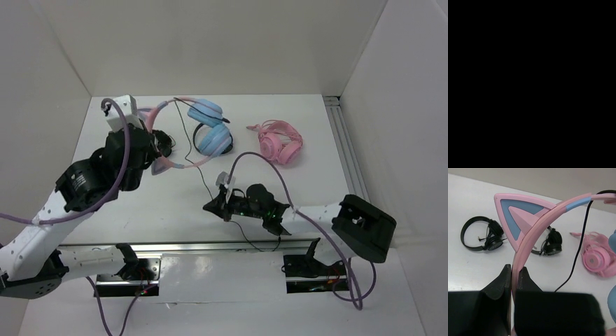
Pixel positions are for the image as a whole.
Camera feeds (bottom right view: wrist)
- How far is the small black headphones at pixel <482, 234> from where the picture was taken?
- Roughly 0.558 m
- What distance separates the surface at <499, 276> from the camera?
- Roughly 0.106 m
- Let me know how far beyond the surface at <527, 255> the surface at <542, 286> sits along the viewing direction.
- Roughly 0.426 m
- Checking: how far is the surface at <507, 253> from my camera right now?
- Roughly 0.561 m
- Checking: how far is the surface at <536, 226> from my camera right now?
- Roughly 0.113 m
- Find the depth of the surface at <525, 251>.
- Roughly 0.119 m
